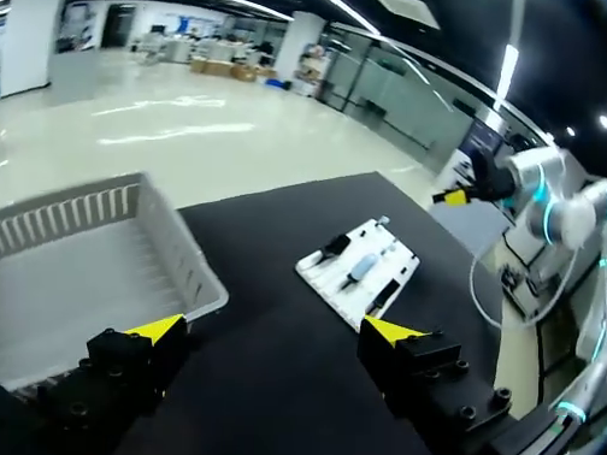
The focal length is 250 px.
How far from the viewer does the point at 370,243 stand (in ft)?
1.724

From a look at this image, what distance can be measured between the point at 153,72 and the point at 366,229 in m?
5.595

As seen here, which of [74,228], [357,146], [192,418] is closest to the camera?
[192,418]

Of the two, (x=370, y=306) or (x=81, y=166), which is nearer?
(x=370, y=306)

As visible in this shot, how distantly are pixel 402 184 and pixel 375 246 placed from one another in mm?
2948

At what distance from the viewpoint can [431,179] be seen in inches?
162.97

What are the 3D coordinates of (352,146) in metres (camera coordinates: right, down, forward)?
(0.757, -1.234, 3.693)

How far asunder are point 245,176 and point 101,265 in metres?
1.861

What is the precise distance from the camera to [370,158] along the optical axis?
3528 mm

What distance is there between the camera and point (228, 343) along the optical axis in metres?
0.262

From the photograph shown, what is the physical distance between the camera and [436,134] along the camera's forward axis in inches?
178.09

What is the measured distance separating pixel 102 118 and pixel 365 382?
127.29 inches

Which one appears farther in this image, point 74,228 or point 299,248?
point 299,248

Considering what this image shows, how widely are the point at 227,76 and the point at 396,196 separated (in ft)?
18.392

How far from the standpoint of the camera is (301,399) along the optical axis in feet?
0.789

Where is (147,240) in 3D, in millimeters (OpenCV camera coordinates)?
(-229, 19, 324)

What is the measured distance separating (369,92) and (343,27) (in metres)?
1.899

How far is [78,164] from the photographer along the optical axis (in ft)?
4.519

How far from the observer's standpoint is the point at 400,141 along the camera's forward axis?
5.036 m

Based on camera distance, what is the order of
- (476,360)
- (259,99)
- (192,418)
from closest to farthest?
(192,418) → (476,360) → (259,99)

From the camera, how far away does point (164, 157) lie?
6.084 feet

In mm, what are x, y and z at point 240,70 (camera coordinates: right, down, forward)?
(-1340, -3516, 4754)
